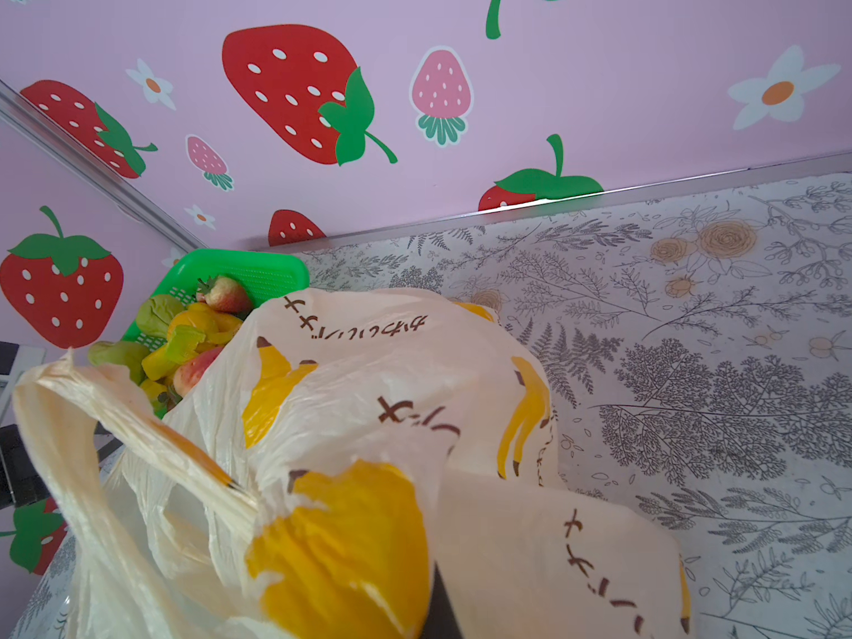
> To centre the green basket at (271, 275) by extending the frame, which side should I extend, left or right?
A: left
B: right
A
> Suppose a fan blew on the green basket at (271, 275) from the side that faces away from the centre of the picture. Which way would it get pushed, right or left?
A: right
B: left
A
